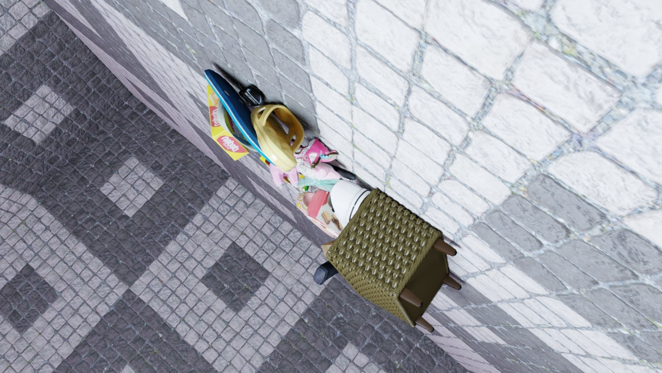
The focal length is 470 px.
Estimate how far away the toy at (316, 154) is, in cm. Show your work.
Edge pixels: (309, 142), (335, 159)
Real span across the view ≈ 6.5 cm
Span in pixels = √((335 - 309)² + (159 - 142)²) = 31 px
Depth = focal length × real span / span in pixels = 470 × 6.5 / 31 = 98.5 cm
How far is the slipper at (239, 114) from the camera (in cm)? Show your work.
Edge pixels: (209, 69), (267, 159)
Real span across the view ≈ 23.1 cm
Span in pixels = √((267 - 209)² + (159 - 69)²) = 107 px
Depth = focal length × real span / span in pixels = 470 × 23.1 / 107 = 101.5 cm
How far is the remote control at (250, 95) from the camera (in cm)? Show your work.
Edge pixels: (239, 95), (264, 95)
Real span across the view ≈ 5.5 cm
Span in pixels = 264 - 239 = 25 px
Depth = focal length × real span / span in pixels = 470 × 5.5 / 25 = 103.4 cm
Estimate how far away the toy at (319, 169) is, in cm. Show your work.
Edge pixels: (296, 166), (340, 175)
Real span across the view ≈ 9.7 cm
Span in pixels = √((340 - 296)² + (175 - 166)²) = 45 px
Depth = focal length × real span / span in pixels = 470 × 9.7 / 45 = 101.3 cm
